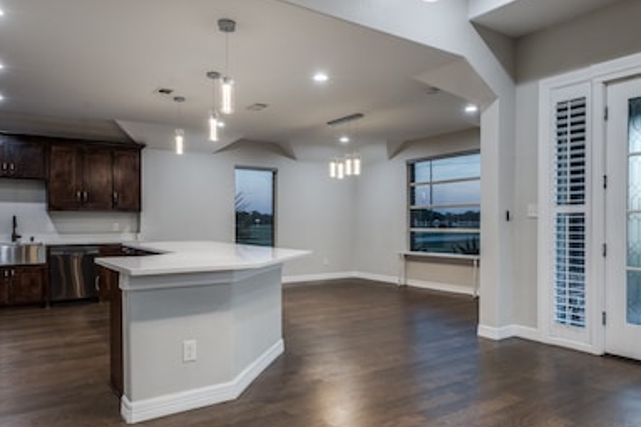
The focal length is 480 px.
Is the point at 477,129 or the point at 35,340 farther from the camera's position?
the point at 477,129

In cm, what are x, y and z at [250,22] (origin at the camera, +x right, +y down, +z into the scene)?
(-50, -135, 351)

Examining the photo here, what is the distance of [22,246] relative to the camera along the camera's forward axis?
20.6 ft

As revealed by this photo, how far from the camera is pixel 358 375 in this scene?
347cm

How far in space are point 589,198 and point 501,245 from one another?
2.89ft

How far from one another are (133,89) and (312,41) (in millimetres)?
2410

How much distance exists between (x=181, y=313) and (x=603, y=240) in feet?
11.1

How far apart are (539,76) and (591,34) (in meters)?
0.53

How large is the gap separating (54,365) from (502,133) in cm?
438

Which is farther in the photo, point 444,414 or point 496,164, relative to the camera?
point 496,164

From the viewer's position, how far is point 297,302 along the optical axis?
6.76m

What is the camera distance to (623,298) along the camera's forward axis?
384cm

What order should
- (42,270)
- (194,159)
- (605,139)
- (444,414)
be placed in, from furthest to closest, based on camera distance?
(194,159)
(42,270)
(605,139)
(444,414)

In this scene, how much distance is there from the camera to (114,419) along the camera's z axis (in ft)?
9.02

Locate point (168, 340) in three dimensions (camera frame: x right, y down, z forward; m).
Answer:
(-0.90, 0.76, 2.85)

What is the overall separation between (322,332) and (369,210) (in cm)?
503

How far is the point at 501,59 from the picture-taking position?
179 inches

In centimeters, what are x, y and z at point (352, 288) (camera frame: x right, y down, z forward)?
(55, 129, 813)

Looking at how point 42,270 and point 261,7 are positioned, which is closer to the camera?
point 261,7

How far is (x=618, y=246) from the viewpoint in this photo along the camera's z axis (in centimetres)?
386

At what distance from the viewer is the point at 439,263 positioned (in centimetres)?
805

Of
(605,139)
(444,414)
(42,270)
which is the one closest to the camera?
(444,414)

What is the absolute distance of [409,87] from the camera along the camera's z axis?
17.1ft
